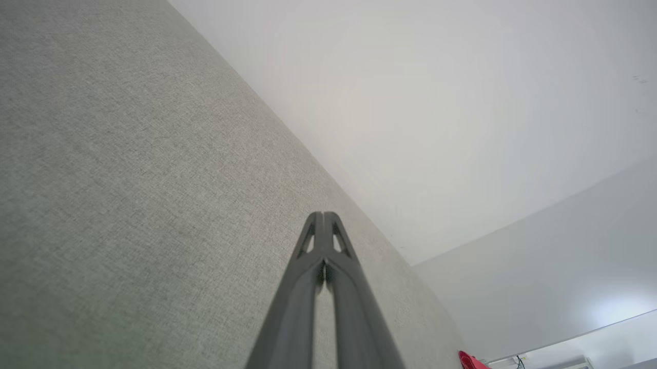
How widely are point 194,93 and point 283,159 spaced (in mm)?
130

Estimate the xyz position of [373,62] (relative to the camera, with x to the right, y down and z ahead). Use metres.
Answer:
(0.097, -0.241, 0.538)

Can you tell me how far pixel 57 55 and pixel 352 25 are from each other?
46.7 centimetres

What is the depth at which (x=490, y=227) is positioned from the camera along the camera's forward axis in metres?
0.718

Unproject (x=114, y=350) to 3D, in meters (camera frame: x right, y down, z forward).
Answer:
(-0.110, 0.091, 0.122)

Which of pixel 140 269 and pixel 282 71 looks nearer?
pixel 140 269

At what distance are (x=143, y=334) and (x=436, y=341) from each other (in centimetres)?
45.6

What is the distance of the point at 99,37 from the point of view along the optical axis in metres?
0.219

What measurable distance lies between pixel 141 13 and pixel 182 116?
171 mm

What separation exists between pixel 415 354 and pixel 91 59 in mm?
489

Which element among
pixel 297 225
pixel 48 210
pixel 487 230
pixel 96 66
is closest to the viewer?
pixel 48 210

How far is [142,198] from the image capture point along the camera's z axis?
0.556 feet

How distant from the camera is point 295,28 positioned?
0.515 meters

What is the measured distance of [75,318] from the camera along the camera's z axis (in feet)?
0.382

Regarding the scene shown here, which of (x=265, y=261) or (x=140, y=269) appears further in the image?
(x=265, y=261)

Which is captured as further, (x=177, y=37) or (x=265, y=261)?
(x=177, y=37)

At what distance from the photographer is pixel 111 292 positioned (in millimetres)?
132

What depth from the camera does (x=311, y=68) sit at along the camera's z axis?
55.2 centimetres

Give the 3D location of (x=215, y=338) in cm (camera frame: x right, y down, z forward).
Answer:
(-7.3, 10.8, 16.0)

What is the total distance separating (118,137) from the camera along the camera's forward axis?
180 mm

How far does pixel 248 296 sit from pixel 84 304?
98mm

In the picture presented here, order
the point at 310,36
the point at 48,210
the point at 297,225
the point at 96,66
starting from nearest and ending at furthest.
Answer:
the point at 48,210 → the point at 96,66 → the point at 297,225 → the point at 310,36

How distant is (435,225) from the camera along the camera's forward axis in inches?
29.11
